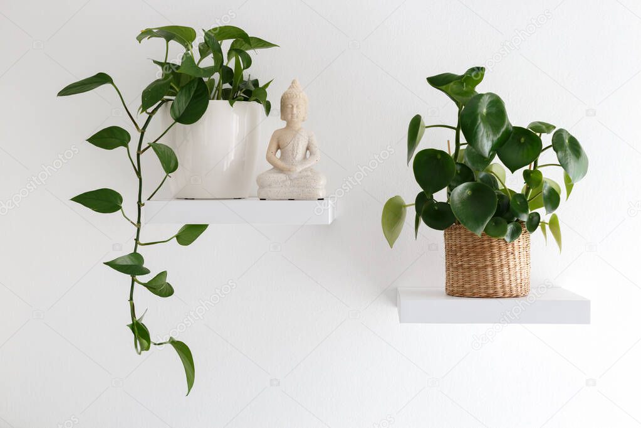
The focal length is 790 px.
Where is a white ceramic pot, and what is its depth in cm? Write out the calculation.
Position in the image: (216, 151)
Edge pixels: (183, 197), (249, 103)
Span in pixels = sqrt((249 - 183)^2 + (197 - 103)^2) = 115 px
Actual span ≈ 18.2 cm
Depth = focal length * actual span / span in pixels = 790 * 18.2 / 115 = 125.0 cm
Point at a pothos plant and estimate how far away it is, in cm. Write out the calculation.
Position in the image: (183, 110)
Edge pixels: (135, 349), (193, 31)
Span in pixels = sqrt((193 - 135)^2 + (349 - 31)^2) = 323 px
Actual span ≈ 50.2 cm
Depth = focal length * actual span / span in pixels = 790 * 50.2 / 323 = 122.8 cm
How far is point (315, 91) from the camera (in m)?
1.38
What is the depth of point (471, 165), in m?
1.15
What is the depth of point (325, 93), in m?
1.37
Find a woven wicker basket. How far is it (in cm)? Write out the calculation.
Position in the image: (485, 264)
Edge pixels: (445, 257), (529, 273)
Span in pixels = sqrt((529 - 445)^2 + (273 - 257)^2) = 86 px
Actual span ≈ 13.2 cm
Depth = focal length * actual span / span in pixels = 790 * 13.2 / 86 = 121.3 cm
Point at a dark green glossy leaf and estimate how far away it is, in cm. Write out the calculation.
Position in the image: (485, 123)
Edge pixels: (482, 93), (489, 156)
Span in pixels = sqrt((489 - 482)^2 + (156 - 93)^2) = 63 px
Actual span ≈ 8.7 cm
Depth = focal length * actual span / span in pixels = 790 * 8.7 / 63 = 109.1 cm
